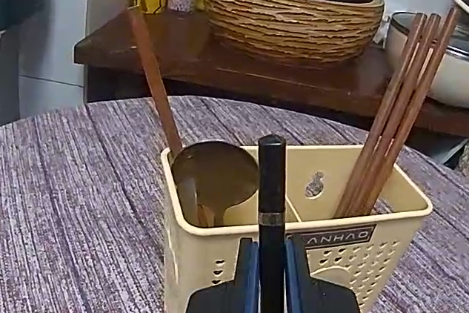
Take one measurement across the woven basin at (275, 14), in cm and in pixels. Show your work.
True size ≈ 33.7 cm
Edge pixels: (204, 0), (374, 34)
Size in pixels = √((374 − 204)² + (34 − 0)²) = 173 px
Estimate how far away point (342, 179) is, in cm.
29.4
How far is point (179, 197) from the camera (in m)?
0.224
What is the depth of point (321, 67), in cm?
87.6
